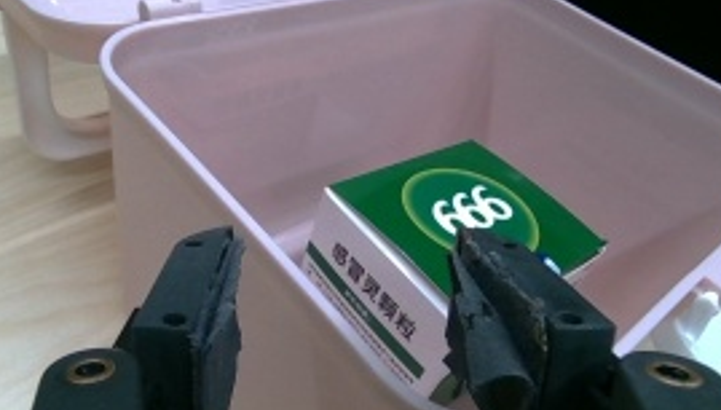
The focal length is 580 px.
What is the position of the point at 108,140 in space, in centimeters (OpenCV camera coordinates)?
(-12.8, -3.3, 28.6)

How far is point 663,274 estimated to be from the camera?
27.1cm

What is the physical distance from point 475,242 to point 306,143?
0.177m

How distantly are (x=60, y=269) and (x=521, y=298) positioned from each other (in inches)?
9.17

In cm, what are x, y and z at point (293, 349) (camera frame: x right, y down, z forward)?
(-1.6, 3.4, 13.3)

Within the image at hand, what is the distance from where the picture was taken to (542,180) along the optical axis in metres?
0.317

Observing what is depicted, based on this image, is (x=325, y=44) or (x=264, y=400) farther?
(x=325, y=44)

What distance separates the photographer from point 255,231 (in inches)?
4.94

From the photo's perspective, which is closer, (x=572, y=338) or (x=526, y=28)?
(x=572, y=338)

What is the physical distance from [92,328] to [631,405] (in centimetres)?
22.3

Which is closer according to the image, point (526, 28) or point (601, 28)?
point (601, 28)

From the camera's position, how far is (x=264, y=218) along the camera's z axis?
0.285 metres

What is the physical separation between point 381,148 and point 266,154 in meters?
0.076

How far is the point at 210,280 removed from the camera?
0.268 ft

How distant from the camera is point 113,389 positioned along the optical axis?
0.061 meters

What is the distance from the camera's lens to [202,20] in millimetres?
194

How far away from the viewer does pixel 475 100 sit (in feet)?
1.065
